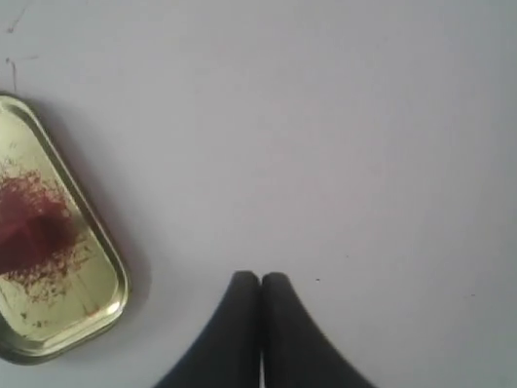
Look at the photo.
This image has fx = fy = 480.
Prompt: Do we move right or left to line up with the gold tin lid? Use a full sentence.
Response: To bring the tool in line with the gold tin lid, nudge it left.

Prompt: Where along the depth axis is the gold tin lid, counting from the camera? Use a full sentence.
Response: Seen from the camera, the gold tin lid lies at a depth of 25.3 centimetres.

